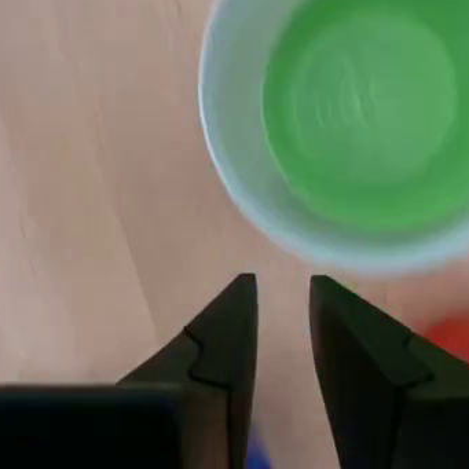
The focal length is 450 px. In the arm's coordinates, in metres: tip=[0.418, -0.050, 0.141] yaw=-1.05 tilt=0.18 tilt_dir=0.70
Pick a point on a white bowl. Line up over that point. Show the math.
White bowl: pixel (248, 180)
Going straight down, the gripper lands at: (279, 230)
Offset right in the picture ≈ -0.014 m
Offset up in the picture ≈ 0.022 m
Picture right, in the arm's axes = (cos(yaw), sin(yaw)) = (cos(-1.05), sin(-1.05)) = (0.498, -0.867)
Picture up, in the arm's axes = (-sin(yaw), cos(yaw)) = (0.867, 0.498)
Move = offset right × picture right + offset up × picture up = -0.014 × (0.498, -0.867) + 0.022 × (0.867, 0.498) = (0.012, 0.023) m
New position = tip + move = (0.418, -0.050) + (0.012, 0.023) = (0.430, -0.027) m
Distance to move = √(0.012² + 0.023²) = 0.026 m
Already lined up (within 0.02 m)? 0.026 ≥ 0.02, so no
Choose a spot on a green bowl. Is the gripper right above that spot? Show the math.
Green bowl: pixel (396, 96)
Going straight down, the gripper lands at: (279, 230)
Offset right in the picture ≈ 0.063 m
Offset up in the picture ≈ 0.062 m
Picture right, in the arm's axes = (cos(yaw), sin(yaw)) = (cos(-1.05), sin(-1.05)) = (0.498, -0.867)
Picture up, in the arm's axes = (-sin(yaw), cos(yaw)) = (0.867, 0.498)
Move = offset right × picture right + offset up × picture up = 0.063 × (0.498, -0.867) + 0.062 × (0.867, 0.498) = (0.085, -0.024) m
New position = tip + move = (0.418, -0.050) + (0.085, -0.024) = (0.503, -0.074) m
Distance to move = √(0.085² + (-0.024)²) = 0.088 m
Lined up (within 0.02 m)? 0.088 ≥ 0.02, so no
